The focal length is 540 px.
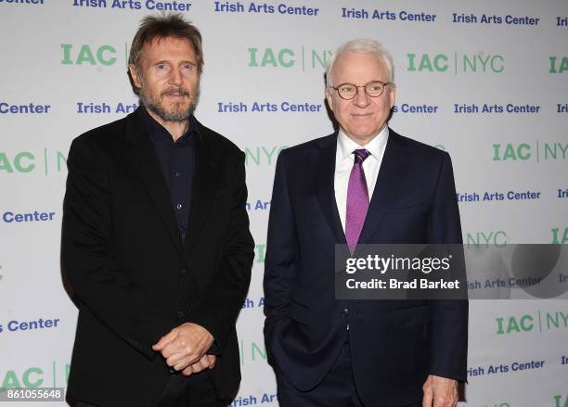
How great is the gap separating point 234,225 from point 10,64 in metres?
1.42

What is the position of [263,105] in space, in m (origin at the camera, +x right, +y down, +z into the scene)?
(-0.12, -0.56, 3.10)

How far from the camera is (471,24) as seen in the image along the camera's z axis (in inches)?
136

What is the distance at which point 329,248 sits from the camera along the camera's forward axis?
83.7 inches

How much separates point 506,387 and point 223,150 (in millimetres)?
2607

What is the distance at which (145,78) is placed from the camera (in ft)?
7.51

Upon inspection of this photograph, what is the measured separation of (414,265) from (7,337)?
6.69 feet

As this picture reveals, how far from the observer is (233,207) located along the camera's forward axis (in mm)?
2354

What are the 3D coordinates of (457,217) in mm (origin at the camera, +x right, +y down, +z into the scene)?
(686, 55, 2156)

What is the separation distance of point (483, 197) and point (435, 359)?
1695 millimetres

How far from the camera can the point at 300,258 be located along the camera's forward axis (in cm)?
229

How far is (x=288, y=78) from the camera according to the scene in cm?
313

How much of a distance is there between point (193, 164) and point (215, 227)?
0.29m

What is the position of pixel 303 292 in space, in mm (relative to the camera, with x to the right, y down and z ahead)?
(82, 364, 2227)

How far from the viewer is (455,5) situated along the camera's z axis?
341 centimetres

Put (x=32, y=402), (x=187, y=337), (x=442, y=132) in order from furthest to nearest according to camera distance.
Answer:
(x=442, y=132) → (x=32, y=402) → (x=187, y=337)

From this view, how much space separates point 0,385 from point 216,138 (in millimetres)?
1688

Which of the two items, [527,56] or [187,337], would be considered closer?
[187,337]

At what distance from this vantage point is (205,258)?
2195mm

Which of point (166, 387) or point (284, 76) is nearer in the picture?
point (166, 387)

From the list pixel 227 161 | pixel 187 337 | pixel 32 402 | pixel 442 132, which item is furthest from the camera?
pixel 442 132

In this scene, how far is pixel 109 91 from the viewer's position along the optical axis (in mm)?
2857
